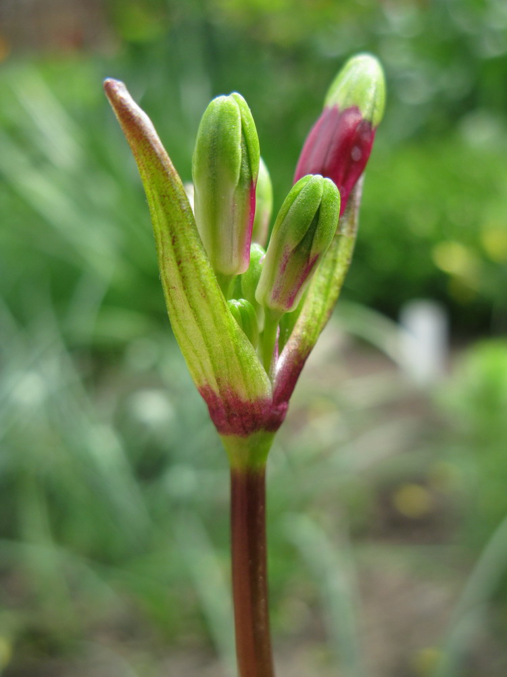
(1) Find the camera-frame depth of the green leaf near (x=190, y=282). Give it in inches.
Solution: 4.0 in
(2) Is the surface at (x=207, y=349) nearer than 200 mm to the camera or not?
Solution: Yes
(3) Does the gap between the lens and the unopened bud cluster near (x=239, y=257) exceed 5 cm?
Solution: Yes
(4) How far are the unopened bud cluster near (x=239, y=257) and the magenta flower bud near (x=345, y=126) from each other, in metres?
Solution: 0.022 m
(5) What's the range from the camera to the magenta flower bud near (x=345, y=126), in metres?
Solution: 0.120 m
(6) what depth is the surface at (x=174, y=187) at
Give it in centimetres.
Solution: 10.1 cm
